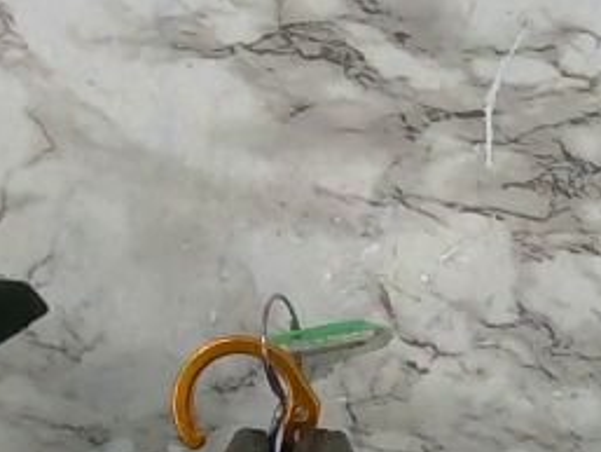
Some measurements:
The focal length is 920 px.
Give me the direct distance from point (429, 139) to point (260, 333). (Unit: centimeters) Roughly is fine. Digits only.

7

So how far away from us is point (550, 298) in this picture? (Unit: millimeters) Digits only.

250

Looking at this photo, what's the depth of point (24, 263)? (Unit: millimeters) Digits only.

300

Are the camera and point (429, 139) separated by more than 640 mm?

No.

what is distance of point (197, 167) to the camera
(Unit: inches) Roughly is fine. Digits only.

11

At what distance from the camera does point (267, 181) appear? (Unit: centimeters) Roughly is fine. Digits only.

28

